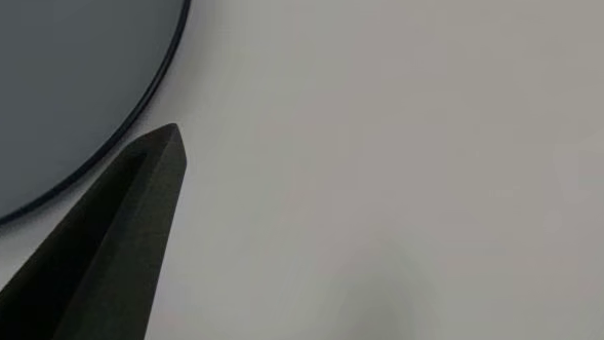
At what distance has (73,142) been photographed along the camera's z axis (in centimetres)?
29.4

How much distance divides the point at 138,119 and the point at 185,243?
6.2 cm

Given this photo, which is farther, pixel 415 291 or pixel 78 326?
pixel 415 291

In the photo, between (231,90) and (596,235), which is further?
(231,90)

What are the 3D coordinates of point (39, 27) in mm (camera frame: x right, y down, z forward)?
(-120, -66, 325)

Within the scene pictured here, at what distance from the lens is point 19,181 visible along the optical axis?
29.6cm

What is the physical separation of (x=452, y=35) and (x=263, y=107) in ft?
0.286

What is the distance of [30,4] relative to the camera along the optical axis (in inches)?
13.03

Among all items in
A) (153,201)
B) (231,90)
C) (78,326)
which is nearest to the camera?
(78,326)

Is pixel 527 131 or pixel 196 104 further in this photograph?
pixel 196 104

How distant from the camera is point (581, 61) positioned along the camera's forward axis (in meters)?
0.261

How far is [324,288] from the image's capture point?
0.851 feet

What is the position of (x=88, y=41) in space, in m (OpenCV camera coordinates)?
(-0.095, -0.058, 0.315)

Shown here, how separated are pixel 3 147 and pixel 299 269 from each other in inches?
5.72

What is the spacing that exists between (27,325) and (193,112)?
21.7cm

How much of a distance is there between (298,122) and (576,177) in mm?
116

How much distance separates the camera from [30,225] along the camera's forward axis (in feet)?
0.986

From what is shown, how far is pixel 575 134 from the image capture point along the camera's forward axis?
0.827 feet

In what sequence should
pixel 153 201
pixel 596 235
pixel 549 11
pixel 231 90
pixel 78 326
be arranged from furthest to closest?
pixel 231 90 > pixel 549 11 > pixel 596 235 > pixel 153 201 > pixel 78 326

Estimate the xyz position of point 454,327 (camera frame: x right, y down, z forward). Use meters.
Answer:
(0.058, 0.059, 0.242)

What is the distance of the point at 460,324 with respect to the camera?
9.52 inches

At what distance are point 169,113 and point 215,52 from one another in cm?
3.4

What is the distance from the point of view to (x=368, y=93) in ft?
0.918
